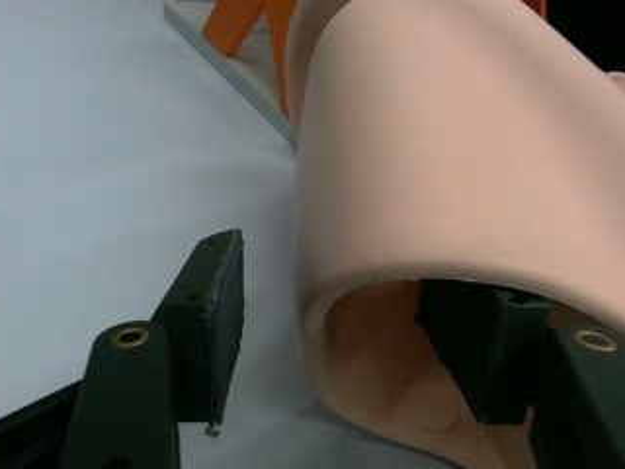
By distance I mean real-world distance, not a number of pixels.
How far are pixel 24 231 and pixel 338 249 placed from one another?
0.136m

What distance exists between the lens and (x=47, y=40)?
0.261 metres

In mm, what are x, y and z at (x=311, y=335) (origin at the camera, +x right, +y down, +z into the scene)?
(0, 19, 79)

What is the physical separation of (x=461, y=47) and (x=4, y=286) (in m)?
0.151

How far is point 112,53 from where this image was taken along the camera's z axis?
0.269 meters

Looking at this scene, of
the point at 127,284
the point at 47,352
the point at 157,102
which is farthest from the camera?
the point at 157,102

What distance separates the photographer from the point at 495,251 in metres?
0.067

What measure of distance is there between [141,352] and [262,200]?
14.2 centimetres

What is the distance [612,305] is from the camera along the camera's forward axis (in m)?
0.069

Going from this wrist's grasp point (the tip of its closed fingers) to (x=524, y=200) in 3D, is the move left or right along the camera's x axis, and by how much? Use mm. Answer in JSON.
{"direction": "right", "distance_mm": 30}

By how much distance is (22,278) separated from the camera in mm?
138

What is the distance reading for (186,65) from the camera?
27.9 cm

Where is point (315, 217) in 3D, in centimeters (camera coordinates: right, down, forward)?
(0.0, -0.3, 8.1)

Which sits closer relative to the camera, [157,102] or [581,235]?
[581,235]

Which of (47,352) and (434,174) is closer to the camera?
(434,174)

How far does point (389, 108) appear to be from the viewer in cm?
8.4

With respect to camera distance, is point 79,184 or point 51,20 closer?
point 79,184

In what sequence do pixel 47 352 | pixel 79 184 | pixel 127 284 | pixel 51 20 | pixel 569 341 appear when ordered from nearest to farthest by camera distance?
pixel 569 341
pixel 47 352
pixel 127 284
pixel 79 184
pixel 51 20

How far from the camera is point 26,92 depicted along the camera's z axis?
0.215 metres

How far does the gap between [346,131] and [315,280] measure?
3.2 cm

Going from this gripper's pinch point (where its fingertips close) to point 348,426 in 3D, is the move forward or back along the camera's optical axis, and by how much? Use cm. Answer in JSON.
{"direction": "forward", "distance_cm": 1.9}

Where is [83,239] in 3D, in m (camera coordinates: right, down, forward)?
(-0.087, 0.002, 0.156)

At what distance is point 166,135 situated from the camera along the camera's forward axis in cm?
21.7

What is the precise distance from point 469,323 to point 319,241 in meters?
0.031

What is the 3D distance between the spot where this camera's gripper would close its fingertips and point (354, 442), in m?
0.059

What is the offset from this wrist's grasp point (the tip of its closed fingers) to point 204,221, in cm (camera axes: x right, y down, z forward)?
(-5.2, -1.2, 6.6)
